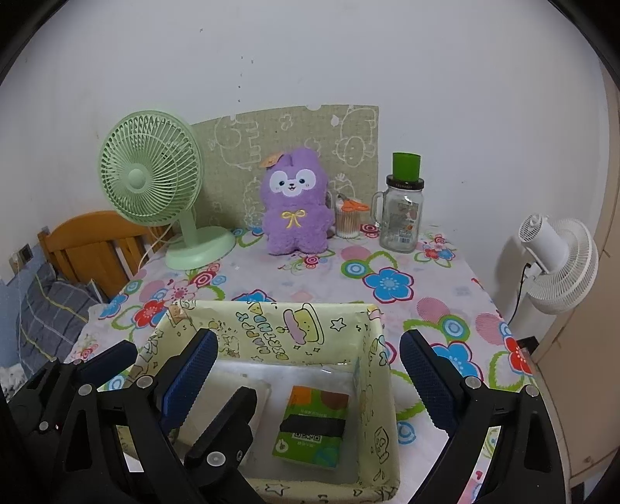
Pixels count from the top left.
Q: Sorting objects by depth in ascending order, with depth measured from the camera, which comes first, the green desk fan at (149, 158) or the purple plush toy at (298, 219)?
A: The green desk fan
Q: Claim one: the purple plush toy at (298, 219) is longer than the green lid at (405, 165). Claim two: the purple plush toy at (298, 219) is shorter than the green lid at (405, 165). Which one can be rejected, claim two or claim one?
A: Claim two
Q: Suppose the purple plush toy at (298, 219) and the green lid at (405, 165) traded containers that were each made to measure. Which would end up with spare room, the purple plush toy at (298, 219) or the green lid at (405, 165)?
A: The green lid
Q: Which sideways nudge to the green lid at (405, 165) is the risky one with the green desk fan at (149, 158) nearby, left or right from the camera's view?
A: Left
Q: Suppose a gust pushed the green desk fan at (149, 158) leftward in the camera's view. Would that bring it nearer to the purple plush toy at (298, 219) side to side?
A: No
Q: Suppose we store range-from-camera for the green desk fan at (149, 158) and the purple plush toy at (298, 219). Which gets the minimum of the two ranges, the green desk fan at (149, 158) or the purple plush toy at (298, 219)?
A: The green desk fan
